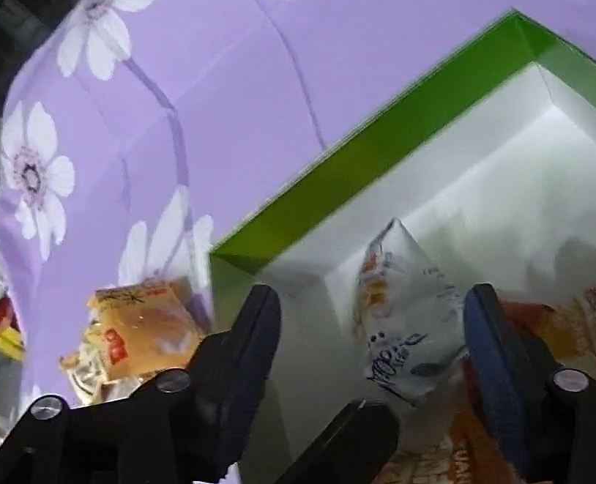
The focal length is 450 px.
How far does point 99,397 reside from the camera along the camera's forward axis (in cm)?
38.9

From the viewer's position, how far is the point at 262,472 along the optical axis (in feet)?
0.557

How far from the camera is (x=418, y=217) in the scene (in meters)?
0.245

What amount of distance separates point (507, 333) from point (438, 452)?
7.2cm

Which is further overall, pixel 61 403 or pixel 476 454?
pixel 476 454

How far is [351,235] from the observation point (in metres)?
0.251

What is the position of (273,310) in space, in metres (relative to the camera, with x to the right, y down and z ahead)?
(-0.006, 0.017, 0.114)

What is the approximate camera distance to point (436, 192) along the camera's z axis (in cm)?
23.9

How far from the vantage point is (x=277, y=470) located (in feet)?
0.583

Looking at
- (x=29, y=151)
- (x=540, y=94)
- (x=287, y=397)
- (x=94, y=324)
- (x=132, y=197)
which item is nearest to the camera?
(x=540, y=94)

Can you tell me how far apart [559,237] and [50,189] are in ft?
2.350

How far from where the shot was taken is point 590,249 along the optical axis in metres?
0.171

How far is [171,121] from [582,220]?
18.49 inches

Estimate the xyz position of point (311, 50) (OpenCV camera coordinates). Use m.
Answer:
(0.009, -0.179, 0.399)

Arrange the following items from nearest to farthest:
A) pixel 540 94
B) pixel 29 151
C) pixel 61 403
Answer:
pixel 61 403, pixel 540 94, pixel 29 151

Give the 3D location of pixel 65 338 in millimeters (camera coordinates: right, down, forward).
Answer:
(-294, 128, 507)

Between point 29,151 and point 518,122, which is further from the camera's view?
point 29,151

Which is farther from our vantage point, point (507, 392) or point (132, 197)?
point (132, 197)

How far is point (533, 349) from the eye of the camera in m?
0.085

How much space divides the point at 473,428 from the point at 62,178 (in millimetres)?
682

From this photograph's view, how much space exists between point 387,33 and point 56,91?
0.519 metres

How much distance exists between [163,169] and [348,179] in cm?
33.2

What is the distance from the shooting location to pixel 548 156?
0.204 m
